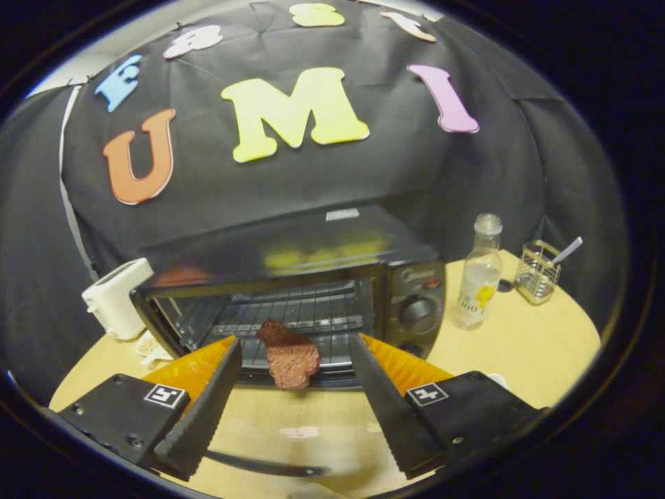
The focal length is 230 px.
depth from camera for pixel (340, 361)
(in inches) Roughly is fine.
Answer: 10 inches
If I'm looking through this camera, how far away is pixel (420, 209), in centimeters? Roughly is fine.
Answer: 56 centimeters
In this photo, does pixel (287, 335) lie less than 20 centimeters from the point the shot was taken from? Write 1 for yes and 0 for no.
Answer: 0
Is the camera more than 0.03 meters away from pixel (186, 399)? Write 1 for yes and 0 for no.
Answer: 1
